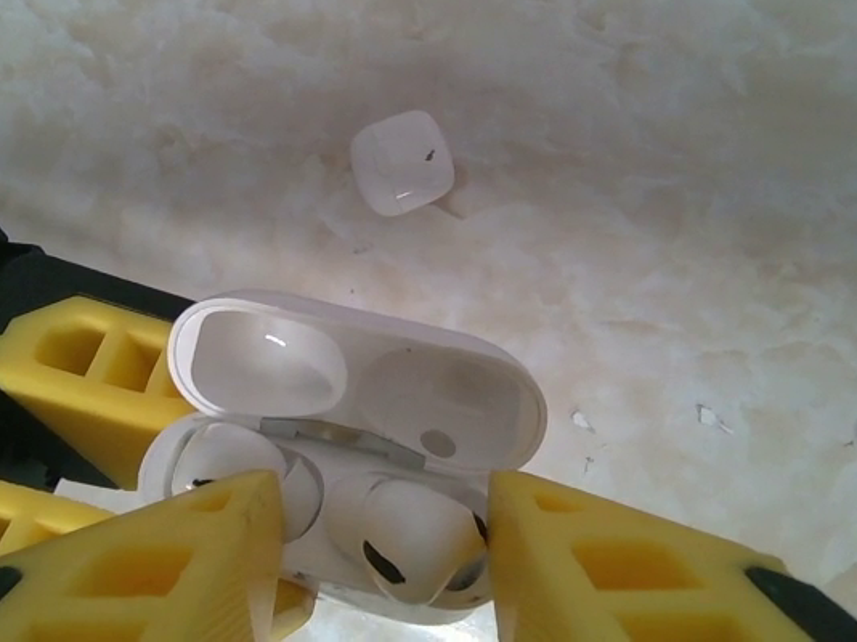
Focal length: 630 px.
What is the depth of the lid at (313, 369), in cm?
9.8
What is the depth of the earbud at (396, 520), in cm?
9.3
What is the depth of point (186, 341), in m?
0.10
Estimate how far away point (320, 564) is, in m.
0.10
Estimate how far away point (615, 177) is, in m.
0.29
